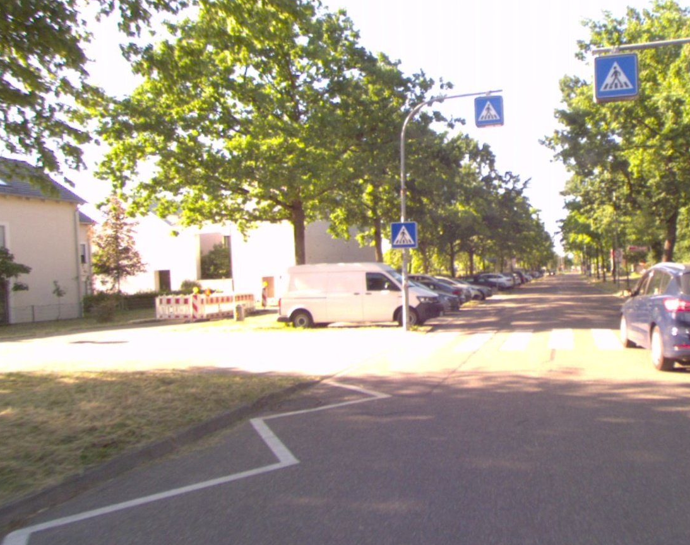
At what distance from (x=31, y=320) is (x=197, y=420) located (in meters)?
31.9

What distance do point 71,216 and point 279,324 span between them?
2144 cm

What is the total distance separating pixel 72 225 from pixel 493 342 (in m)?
30.9

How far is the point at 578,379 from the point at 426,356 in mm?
4223

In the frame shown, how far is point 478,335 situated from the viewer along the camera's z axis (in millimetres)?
15341

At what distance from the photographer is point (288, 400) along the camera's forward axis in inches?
329

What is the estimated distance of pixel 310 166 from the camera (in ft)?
70.9

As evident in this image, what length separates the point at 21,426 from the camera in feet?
23.6

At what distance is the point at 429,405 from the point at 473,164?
59459mm

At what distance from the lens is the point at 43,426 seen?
23.5 ft

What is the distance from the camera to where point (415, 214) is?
31.9 m

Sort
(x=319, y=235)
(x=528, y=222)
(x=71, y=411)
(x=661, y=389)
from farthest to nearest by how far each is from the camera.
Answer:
(x=528, y=222), (x=319, y=235), (x=71, y=411), (x=661, y=389)

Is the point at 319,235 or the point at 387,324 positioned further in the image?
the point at 319,235

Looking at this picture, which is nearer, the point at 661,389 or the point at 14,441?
the point at 14,441

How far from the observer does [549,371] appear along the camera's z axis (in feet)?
29.9

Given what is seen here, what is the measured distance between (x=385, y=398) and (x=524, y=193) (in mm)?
59426

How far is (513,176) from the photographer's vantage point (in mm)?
66622

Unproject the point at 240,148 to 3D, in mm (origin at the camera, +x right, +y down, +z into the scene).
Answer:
(-2819, -3682, 18227)

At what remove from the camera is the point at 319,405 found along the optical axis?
8032mm

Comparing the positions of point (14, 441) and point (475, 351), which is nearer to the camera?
point (14, 441)

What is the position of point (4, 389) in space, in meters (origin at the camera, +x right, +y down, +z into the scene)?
(-5.22, 1.89, 10.52)

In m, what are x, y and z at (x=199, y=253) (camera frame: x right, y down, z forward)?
(-12.58, -1.72, 57.53)

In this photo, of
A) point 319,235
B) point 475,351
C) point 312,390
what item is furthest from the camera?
point 319,235
